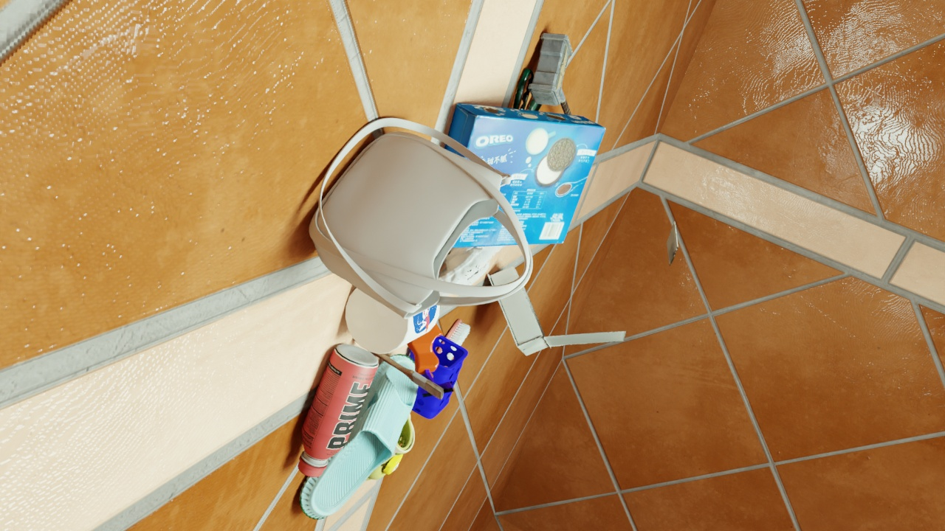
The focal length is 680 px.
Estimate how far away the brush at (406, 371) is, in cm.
90.6
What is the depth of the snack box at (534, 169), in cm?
97.3
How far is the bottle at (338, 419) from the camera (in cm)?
88.7
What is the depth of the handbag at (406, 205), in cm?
69.6
